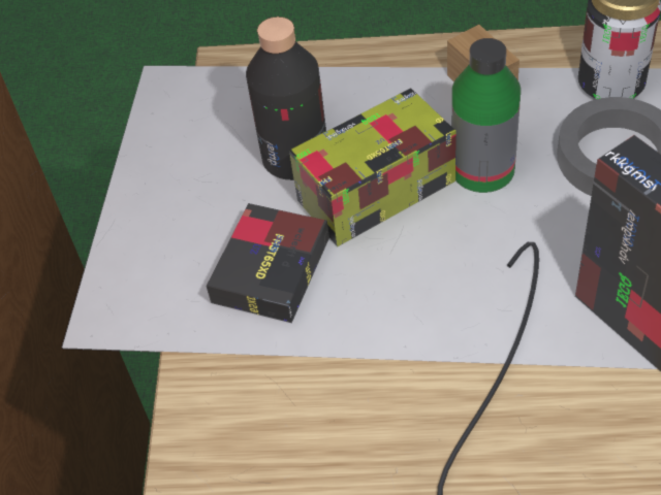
From where the picture was taken, the bottle at 283,95 is about 36.4 inches away.
From where the picture was taken, the box at 374,165 is about 36.2 inches away.
From where the picture was taken, point 9,428 is about 45.7 inches away.
